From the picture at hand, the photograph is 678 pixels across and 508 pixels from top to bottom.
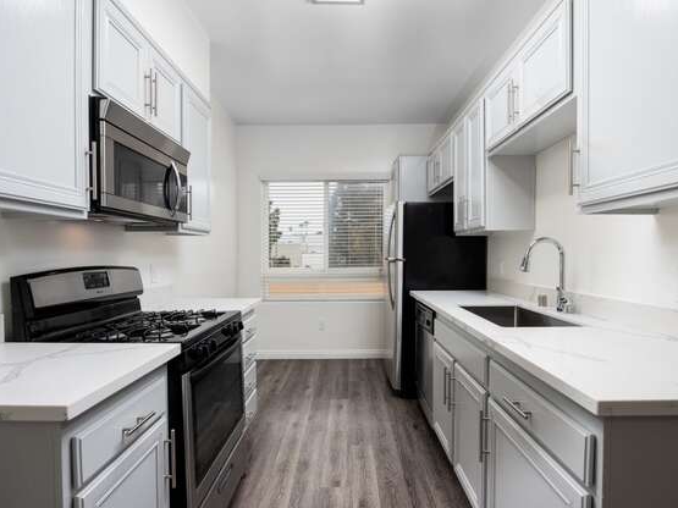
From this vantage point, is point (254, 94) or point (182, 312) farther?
point (254, 94)

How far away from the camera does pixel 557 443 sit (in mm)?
1007

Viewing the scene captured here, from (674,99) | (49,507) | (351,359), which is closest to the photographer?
(49,507)

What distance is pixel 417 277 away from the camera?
124 inches

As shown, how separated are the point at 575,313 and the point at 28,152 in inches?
95.3

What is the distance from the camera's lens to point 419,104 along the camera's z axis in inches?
145

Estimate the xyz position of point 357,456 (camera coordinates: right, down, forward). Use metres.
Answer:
(0.11, 1.22, 2.26)

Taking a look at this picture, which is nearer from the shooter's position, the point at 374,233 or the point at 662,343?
the point at 662,343

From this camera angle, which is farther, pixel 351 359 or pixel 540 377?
pixel 351 359

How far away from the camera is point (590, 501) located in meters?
0.88

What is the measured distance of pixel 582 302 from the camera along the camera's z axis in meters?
1.97

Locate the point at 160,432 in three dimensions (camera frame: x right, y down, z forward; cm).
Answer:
(-58, 58, 120)

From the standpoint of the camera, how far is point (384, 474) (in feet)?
6.83

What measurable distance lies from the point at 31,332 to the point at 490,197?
8.08 feet

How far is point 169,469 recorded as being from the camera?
1235 millimetres

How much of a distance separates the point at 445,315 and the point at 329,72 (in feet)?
7.06

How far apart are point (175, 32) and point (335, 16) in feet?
3.18

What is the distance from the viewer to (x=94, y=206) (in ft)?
4.42

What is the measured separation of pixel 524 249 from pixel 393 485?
5.69 ft

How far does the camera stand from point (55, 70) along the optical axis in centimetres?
117

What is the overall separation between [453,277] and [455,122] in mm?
1269

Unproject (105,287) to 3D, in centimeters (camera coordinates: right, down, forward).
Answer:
(-108, 16, 173)

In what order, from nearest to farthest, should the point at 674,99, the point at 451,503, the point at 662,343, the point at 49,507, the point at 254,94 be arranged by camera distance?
the point at 49,507 → the point at 674,99 → the point at 662,343 → the point at 451,503 → the point at 254,94
